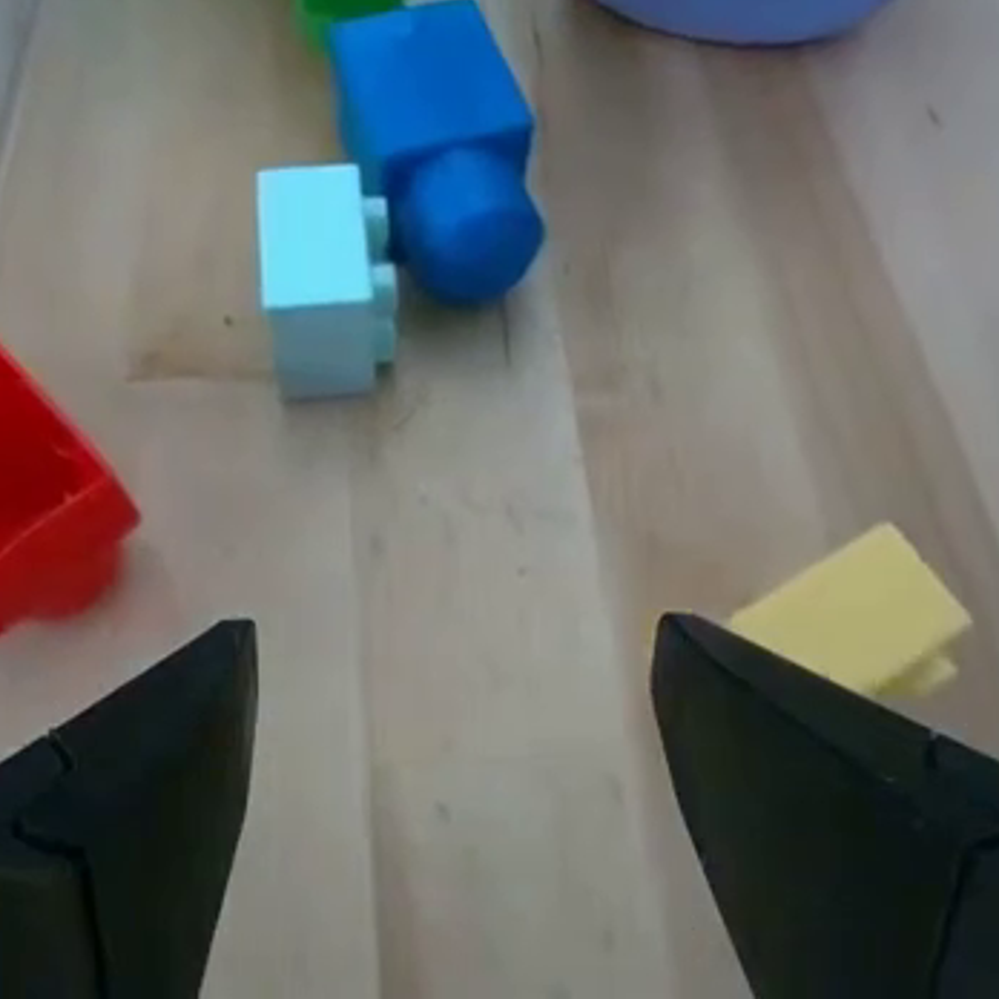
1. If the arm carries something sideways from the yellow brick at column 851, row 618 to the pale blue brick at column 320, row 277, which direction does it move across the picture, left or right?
left
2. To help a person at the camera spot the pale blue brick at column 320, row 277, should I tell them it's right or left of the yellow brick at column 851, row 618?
left
